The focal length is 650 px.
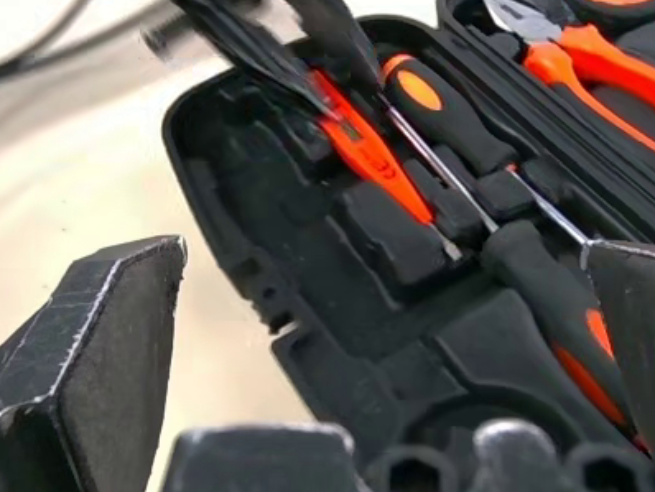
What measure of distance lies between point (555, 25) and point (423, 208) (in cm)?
12.8

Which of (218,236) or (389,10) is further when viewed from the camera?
(389,10)

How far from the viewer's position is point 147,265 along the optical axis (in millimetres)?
88

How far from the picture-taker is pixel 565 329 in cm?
21.8

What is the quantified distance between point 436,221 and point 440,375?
6.3 centimetres

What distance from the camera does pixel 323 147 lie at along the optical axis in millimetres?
286

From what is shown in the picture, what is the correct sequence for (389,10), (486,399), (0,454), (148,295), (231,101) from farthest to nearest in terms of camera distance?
(389,10)
(231,101)
(486,399)
(148,295)
(0,454)

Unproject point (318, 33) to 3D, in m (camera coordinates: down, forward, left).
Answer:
(-0.099, 0.304, 0.004)

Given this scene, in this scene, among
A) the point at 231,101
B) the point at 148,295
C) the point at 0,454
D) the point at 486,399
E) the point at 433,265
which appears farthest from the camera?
the point at 231,101

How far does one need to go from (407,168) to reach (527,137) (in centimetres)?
5.2

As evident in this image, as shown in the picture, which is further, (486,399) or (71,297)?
(486,399)

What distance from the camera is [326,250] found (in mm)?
267

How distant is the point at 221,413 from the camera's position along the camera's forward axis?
0.775 feet

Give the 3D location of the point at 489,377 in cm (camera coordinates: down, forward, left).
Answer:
(4.3, 21.1, -5.3)

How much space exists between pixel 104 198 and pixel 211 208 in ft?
0.241

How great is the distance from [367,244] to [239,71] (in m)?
0.111

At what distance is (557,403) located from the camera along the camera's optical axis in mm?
204

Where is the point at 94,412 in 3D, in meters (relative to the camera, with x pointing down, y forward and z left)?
(0.017, 0.066, 0.023)

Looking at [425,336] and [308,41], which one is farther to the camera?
[308,41]

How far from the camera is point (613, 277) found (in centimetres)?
9.4

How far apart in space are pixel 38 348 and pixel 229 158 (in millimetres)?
241

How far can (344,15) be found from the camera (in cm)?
29.5

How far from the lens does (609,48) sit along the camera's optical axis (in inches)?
11.49
